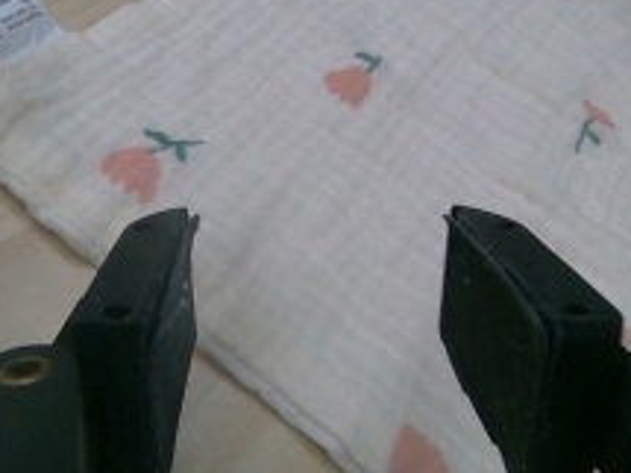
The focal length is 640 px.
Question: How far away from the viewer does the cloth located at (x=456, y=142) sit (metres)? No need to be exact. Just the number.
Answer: 0.21

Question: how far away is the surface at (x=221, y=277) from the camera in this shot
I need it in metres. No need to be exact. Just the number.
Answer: 0.16

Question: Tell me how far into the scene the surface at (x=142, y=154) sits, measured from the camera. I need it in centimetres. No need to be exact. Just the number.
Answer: 17

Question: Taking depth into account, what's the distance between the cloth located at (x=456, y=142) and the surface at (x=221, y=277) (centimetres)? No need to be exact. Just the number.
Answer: 9

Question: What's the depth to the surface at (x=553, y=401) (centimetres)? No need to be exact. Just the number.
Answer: 7

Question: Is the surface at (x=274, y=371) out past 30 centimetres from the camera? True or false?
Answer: false

